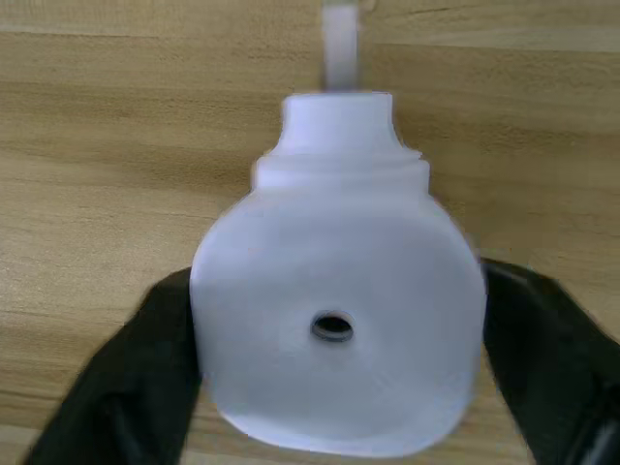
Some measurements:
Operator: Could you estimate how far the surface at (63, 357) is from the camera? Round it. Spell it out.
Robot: Five inches.
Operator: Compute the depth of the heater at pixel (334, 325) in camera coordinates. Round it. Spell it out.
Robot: Three inches.
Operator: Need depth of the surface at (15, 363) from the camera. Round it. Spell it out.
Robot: Six inches.
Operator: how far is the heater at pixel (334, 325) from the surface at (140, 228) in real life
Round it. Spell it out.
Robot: Three inches.
